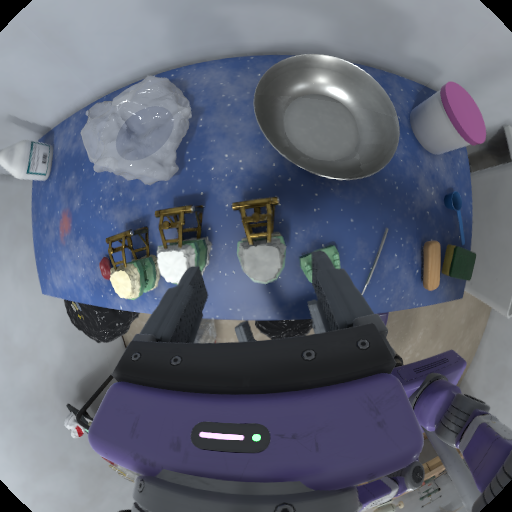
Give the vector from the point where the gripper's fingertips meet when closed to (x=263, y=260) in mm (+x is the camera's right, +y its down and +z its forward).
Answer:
(9, -9, 98)

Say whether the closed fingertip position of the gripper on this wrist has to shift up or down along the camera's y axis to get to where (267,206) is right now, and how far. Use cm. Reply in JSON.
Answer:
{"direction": "up", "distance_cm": 7.7}

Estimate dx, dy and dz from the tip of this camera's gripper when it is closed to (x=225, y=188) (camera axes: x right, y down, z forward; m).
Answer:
(-0.049, -0.123, 0.162)

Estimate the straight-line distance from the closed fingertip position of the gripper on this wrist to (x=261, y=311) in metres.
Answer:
0.21

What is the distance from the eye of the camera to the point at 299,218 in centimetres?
31.6

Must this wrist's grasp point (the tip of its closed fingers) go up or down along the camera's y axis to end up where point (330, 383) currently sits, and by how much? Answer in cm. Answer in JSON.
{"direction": "down", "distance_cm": 2.0}

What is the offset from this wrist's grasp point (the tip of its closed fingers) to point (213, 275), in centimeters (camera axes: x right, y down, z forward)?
(-7.3, 1.9, 18.8)

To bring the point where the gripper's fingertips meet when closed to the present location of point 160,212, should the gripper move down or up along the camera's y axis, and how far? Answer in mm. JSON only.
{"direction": "up", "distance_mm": 77}

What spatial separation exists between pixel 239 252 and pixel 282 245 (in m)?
0.06

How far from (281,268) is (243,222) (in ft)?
0.26

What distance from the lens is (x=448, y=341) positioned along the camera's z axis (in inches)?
46.21

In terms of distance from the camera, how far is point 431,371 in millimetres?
350

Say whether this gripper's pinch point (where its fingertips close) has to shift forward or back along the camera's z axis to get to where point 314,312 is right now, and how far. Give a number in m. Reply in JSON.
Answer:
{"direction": "forward", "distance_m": 0.046}

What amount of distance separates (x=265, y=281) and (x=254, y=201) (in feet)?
0.34

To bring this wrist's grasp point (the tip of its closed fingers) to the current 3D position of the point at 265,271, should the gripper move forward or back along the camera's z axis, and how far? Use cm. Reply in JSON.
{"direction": "forward", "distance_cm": 10.0}

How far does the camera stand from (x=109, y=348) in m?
1.15

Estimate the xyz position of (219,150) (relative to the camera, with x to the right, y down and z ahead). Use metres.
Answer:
(-0.060, -0.174, 0.303)

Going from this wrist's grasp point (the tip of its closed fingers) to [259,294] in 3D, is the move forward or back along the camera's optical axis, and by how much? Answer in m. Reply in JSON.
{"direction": "forward", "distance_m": 0.189}

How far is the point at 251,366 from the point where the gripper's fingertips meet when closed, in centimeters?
10.0

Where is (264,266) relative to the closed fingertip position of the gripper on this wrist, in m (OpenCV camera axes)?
(0.010, -0.002, 0.099)
